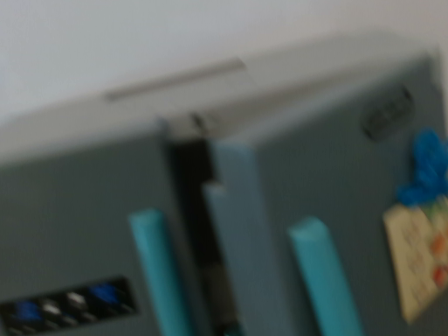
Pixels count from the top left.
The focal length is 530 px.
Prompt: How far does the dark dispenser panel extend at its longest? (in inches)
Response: 3.1 in

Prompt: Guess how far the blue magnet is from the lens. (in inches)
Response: 11.8 in

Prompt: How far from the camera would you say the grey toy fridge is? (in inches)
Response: 11.8 in

